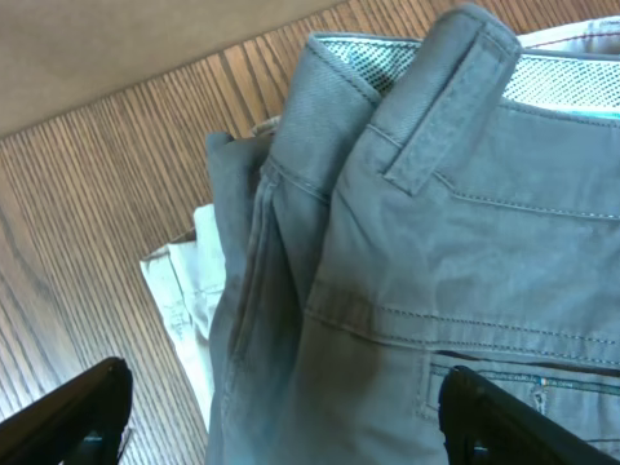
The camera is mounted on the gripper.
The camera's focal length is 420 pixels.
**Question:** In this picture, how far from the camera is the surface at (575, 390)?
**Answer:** About 20.1 cm.

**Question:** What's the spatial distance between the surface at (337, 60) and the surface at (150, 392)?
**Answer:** About 18.5 cm.

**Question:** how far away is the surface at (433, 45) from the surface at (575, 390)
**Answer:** About 17.0 cm.

